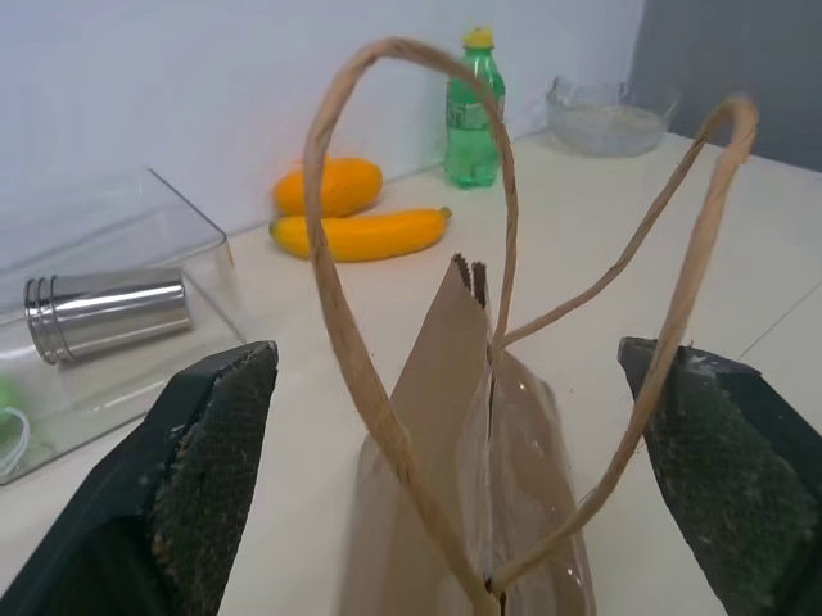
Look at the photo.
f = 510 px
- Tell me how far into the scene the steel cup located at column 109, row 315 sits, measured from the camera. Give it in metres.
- 0.34 m
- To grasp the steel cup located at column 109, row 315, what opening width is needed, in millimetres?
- 53 mm
